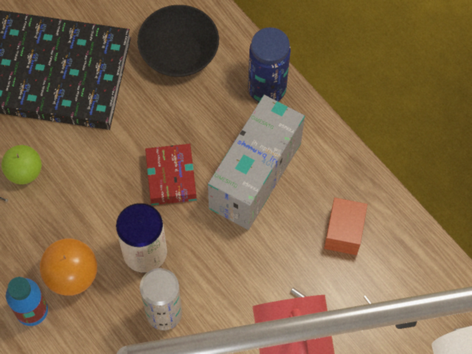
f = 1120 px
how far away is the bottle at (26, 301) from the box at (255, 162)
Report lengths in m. 0.38
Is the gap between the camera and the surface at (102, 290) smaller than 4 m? Yes
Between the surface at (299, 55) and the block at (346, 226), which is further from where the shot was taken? surface at (299, 55)
